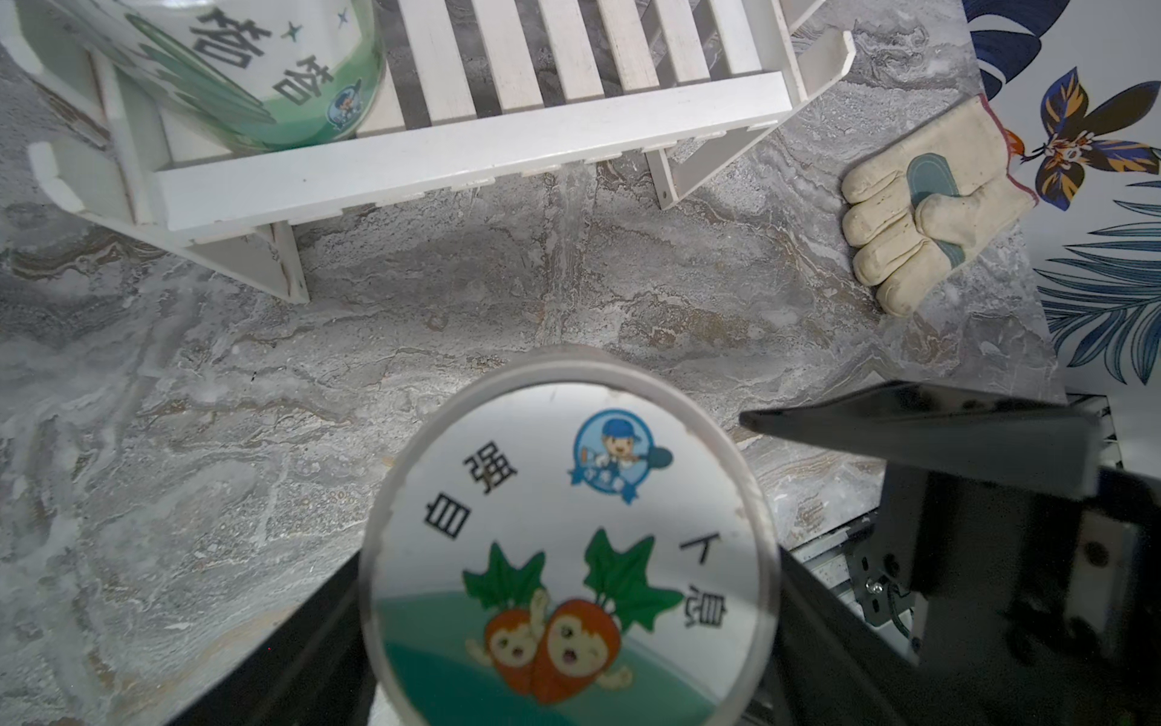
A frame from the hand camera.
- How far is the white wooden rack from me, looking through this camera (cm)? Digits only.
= 20
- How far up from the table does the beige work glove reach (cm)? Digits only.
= 2
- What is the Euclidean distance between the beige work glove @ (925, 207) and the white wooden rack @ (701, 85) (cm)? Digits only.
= 35
